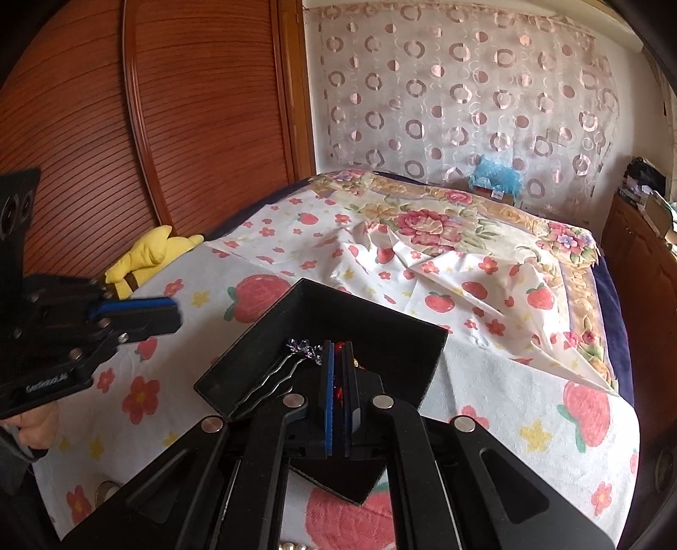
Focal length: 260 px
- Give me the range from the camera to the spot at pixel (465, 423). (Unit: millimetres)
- 63 millimetres
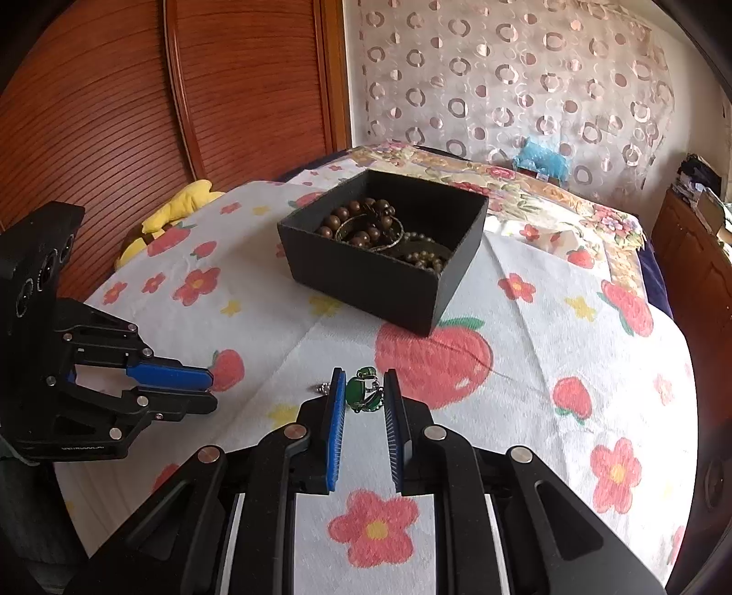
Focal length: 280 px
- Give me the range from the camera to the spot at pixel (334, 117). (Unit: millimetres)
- 1153 millimetres
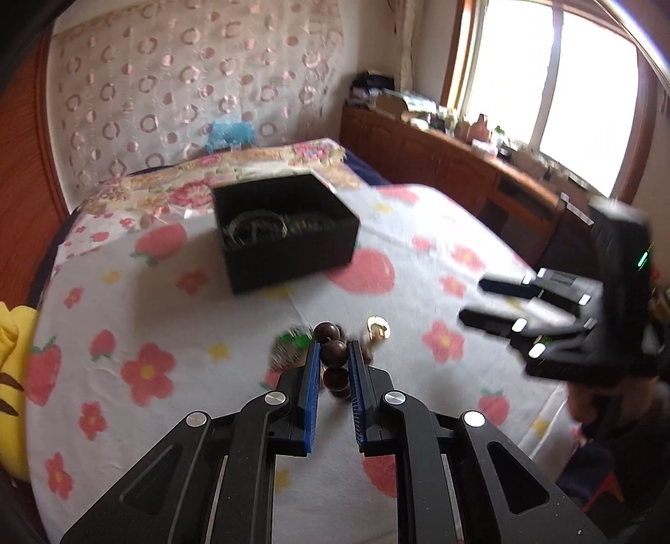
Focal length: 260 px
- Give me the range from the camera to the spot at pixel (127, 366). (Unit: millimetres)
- 157 millimetres
